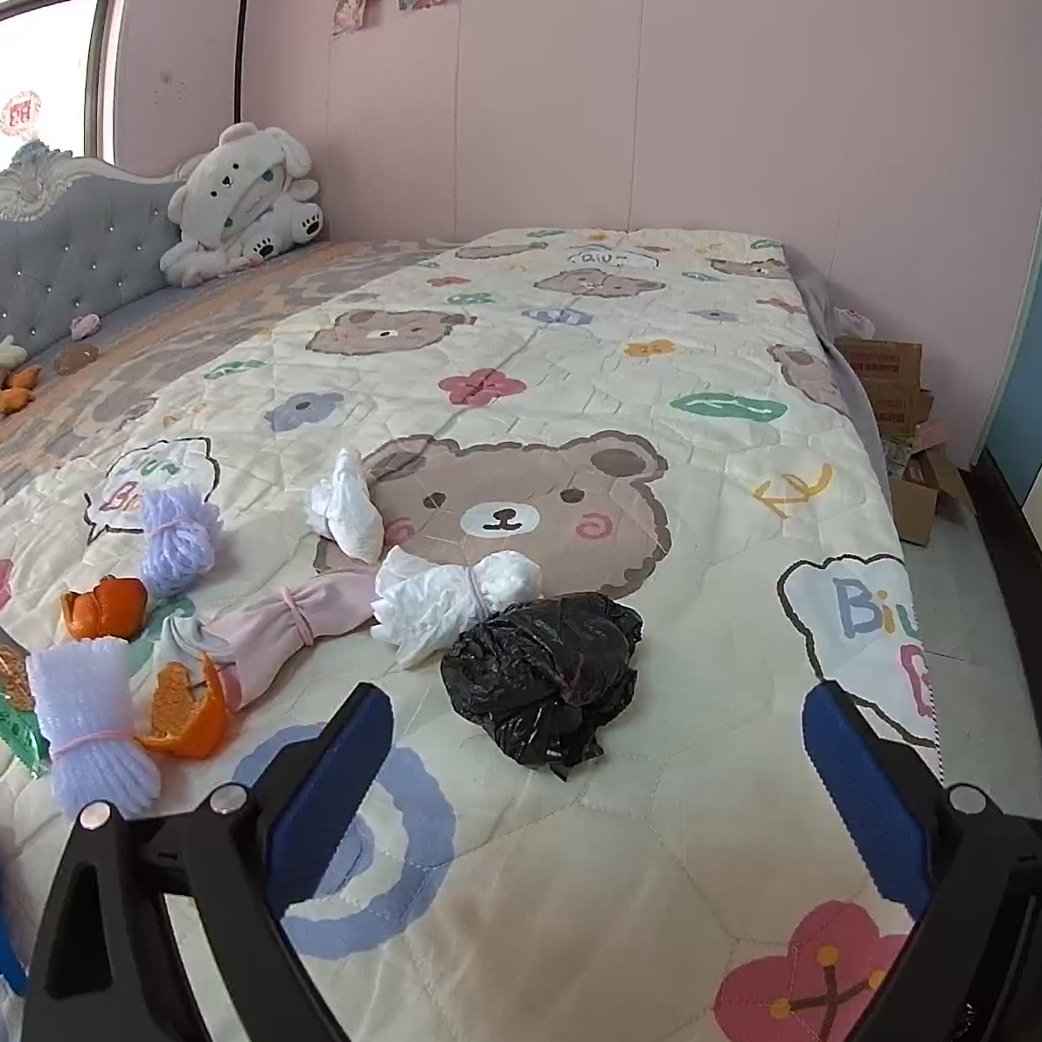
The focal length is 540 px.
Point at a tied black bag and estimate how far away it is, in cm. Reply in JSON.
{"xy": [545, 672], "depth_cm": 16.9}
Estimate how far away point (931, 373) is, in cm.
134.1
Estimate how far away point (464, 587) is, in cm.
23.5
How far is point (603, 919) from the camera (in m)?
0.148
